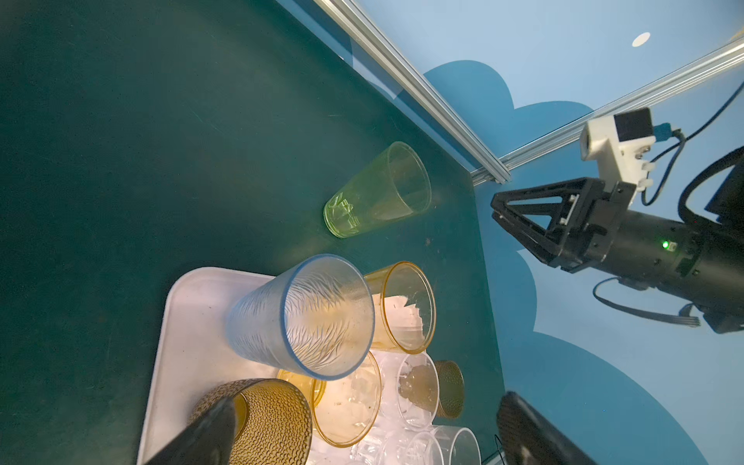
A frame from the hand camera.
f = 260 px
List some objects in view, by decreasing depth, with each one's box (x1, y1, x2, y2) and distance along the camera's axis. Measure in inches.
brown textured cup: [434, 360, 465, 419]; 15.1 in
clear plastic cup: [432, 426, 481, 465]; 14.4 in
clear plastic cup: [374, 351, 439, 431]; 14.1 in
green plastic cup: [324, 142, 431, 238]; 11.7 in
clear plastic cup: [365, 262, 436, 354]; 10.4 in
white tray: [137, 267, 278, 465]; 9.3 in
brown textured cup: [189, 379, 312, 465]; 9.0 in
clear plastic cup: [226, 254, 375, 381]; 8.4 in

